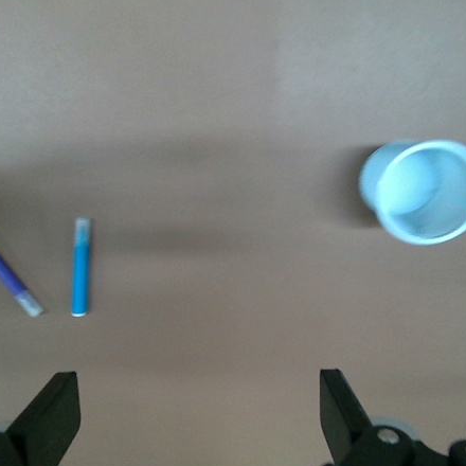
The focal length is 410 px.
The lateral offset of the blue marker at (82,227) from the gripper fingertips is 16.4 centimetres left.
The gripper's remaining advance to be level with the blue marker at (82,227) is 34.5 centimetres.
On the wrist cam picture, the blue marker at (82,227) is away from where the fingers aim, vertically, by 2.2 centimetres up.
